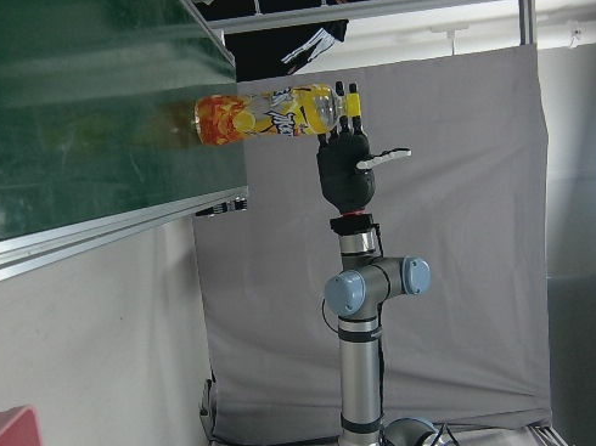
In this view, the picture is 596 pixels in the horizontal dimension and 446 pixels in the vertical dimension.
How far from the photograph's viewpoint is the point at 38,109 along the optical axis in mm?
302

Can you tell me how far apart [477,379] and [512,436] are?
0.559 feet

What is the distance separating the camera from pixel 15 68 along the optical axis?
0.922ft

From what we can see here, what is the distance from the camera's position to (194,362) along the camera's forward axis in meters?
1.376

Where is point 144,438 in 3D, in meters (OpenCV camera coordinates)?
(-0.273, 0.383, 0.976)

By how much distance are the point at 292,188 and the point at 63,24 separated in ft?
3.732

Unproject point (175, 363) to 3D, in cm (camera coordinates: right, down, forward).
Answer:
(-26.9, 31.0, 121.7)

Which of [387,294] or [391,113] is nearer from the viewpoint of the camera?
[387,294]

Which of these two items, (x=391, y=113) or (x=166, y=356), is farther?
(x=391, y=113)

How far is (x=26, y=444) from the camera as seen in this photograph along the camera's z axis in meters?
0.454

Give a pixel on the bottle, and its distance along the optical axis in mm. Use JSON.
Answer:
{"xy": [265, 116], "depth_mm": 787}

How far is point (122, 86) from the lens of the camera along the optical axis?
45.0 cm

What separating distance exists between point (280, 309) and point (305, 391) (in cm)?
24.9

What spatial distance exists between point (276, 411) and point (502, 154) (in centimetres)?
91.3

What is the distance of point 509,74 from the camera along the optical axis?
56.22 inches

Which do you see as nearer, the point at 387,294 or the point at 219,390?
the point at 387,294

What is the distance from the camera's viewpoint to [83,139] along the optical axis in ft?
1.180

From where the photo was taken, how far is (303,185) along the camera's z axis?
147.5 cm
